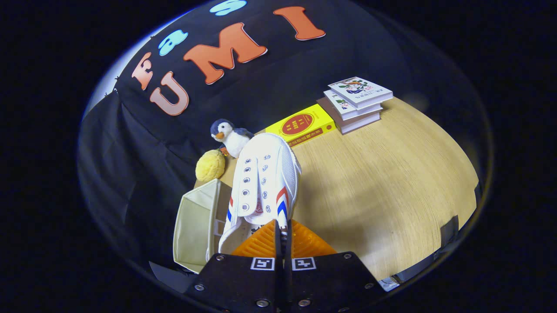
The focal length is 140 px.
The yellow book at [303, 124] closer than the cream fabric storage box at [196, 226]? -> No.
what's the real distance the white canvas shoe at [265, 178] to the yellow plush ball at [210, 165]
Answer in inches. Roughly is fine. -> Approximately 20 in.
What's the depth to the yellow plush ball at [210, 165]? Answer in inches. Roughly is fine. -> Approximately 23 in.
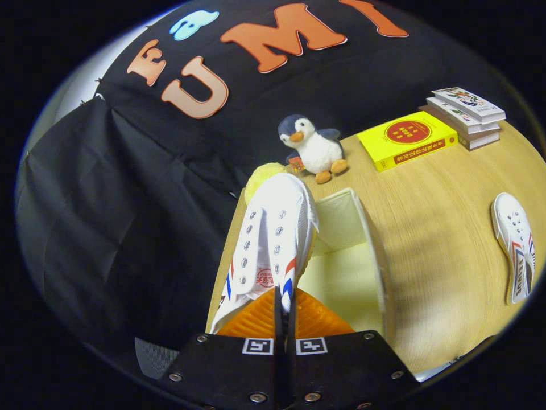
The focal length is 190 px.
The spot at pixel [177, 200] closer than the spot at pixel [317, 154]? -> No.
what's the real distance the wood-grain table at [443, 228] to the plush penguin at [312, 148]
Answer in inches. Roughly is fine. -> Approximately 15 in.
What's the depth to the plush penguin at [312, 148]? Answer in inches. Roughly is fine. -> Approximately 19 in.
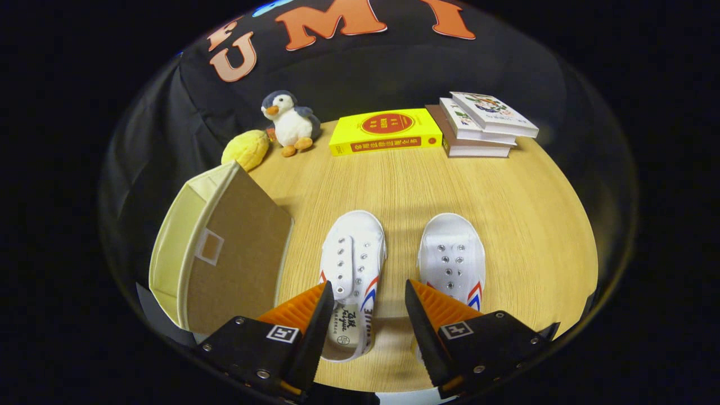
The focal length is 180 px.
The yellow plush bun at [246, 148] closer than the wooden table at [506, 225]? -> No.
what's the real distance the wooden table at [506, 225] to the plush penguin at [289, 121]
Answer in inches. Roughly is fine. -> Approximately 22 in.
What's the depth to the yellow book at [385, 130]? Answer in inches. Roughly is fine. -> Approximately 16 in.
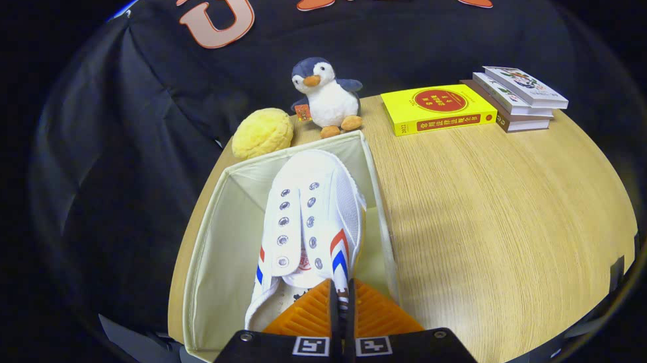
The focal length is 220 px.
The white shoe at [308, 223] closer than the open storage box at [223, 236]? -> Yes.
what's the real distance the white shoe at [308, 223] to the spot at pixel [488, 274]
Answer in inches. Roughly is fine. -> Approximately 10 in.
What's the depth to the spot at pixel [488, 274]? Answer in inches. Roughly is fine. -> Approximately 8 in.
